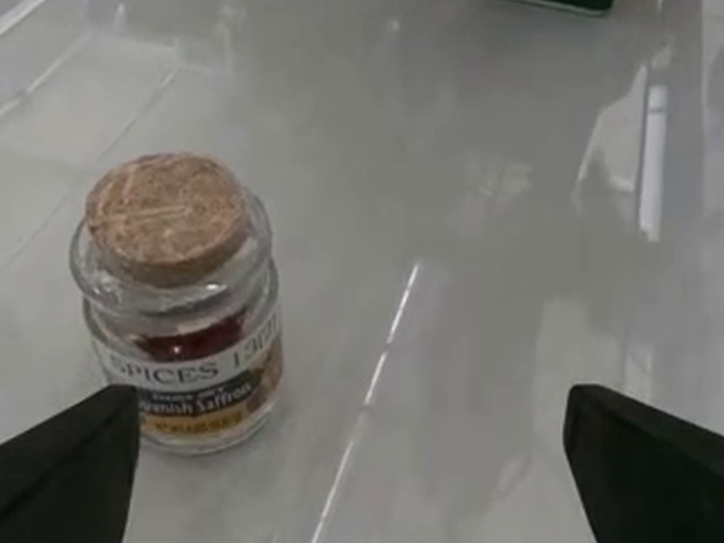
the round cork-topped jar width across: 3.8cm
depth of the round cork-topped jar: 12.7cm
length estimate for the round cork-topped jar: 6.5cm
